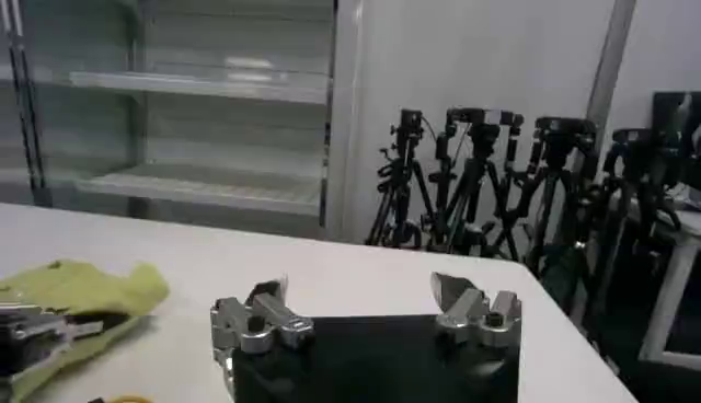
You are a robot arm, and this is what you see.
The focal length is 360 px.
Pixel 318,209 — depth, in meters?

1.178 meters

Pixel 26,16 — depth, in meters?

1.091 meters

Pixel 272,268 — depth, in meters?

0.608 meters

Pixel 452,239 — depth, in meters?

1.290 meters

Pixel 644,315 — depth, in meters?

1.332 meters

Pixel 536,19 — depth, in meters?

1.528 meters

